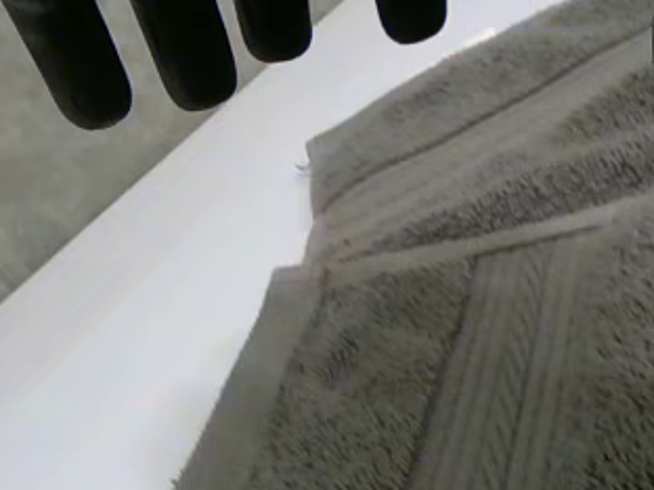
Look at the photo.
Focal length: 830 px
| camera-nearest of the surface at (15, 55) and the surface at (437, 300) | The surface at (437, 300) |
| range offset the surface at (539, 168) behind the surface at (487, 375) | 5.1 cm |
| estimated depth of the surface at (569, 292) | 18.1 cm |
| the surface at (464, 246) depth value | 22.1 cm |
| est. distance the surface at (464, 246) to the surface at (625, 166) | 4.7 cm |
